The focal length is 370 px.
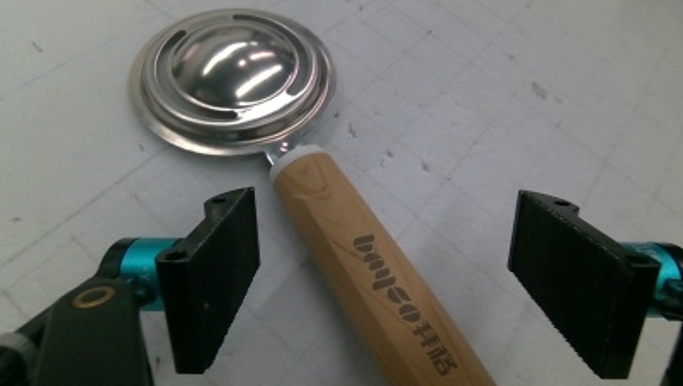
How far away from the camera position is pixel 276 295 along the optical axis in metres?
0.112

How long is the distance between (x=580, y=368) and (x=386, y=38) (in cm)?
14.7

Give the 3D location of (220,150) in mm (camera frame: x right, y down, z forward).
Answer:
(-41, -14, 124)

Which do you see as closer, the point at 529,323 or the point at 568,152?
the point at 529,323

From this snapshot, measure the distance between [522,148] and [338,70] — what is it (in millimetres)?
83

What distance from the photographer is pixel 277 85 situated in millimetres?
134

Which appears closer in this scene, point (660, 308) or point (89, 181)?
point (660, 308)

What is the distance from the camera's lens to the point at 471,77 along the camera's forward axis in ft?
0.537

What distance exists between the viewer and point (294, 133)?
5.23 inches

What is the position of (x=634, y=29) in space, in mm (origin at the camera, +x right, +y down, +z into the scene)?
(162, -90, 200)

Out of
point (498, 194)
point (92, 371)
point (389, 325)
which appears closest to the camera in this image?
point (92, 371)

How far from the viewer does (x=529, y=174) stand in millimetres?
146

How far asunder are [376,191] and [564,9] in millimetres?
161

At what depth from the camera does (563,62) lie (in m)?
0.178

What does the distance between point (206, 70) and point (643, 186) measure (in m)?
0.182

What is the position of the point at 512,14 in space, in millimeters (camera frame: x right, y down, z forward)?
(88, -92, 188)

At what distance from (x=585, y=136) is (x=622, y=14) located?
0.102 m

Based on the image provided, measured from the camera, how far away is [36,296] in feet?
0.334

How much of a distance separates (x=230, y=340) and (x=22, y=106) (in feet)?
0.345

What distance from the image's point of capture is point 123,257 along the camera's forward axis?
0.233 ft

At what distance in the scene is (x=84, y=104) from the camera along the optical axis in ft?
0.421

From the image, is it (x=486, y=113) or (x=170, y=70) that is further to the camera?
(x=486, y=113)

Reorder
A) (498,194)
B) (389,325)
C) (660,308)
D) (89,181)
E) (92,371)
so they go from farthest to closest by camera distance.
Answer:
(498,194) → (89,181) → (389,325) → (660,308) → (92,371)
